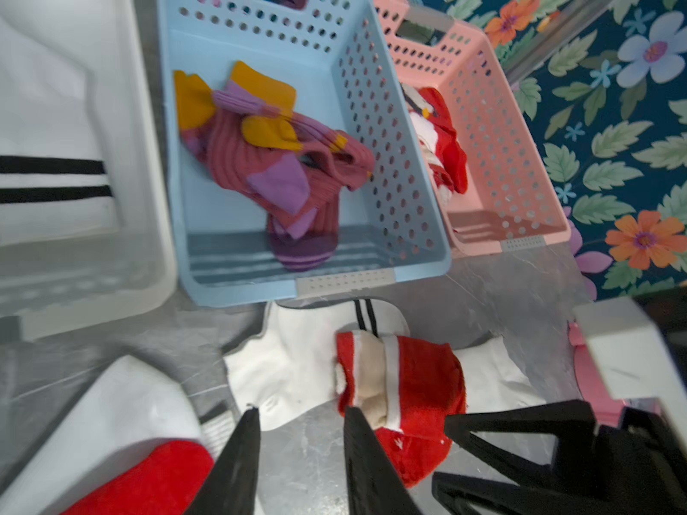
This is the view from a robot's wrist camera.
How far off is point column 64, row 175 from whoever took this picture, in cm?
It's roughly 17.8 cm from the lens.
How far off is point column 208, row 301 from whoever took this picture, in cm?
It's roughly 14.8 cm from the lens.
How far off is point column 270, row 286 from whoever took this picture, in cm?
It's roughly 16.8 cm from the lens.
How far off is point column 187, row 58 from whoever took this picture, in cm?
It's roughly 27.3 cm from the lens.
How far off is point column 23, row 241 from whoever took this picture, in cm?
It's roughly 16.6 cm from the lens.
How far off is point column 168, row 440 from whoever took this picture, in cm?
It's roughly 17.6 cm from the lens.
